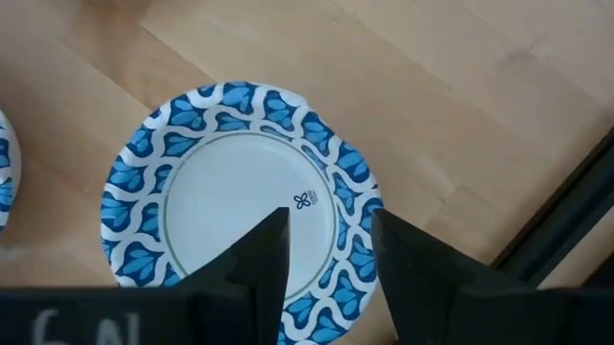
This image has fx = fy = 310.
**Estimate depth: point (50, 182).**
approx. 24.6 centimeters

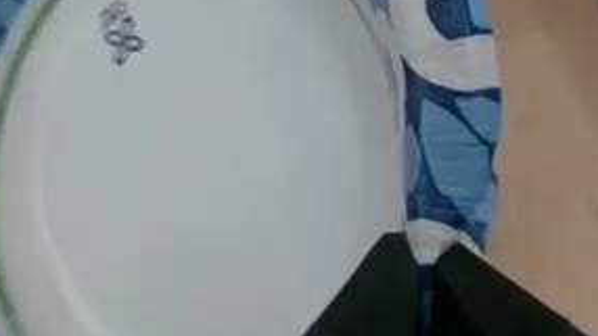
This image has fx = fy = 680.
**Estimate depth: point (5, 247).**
approx. 15.5 centimeters

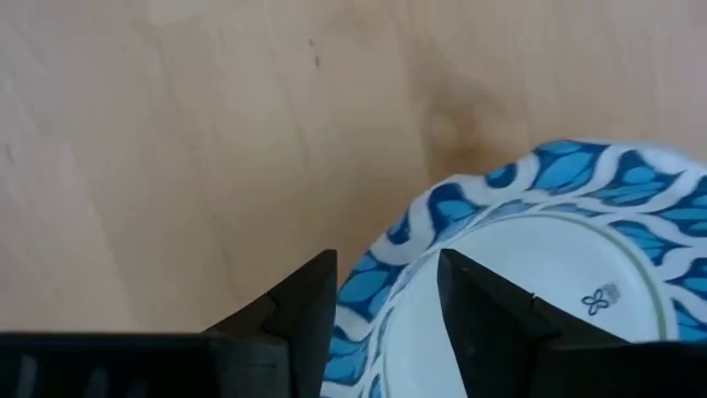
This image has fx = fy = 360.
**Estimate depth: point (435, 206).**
approx. 11.9 centimeters

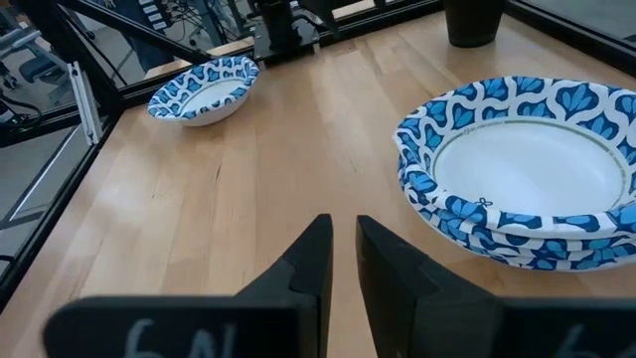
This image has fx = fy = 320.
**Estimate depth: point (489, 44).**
approx. 46.4 centimeters

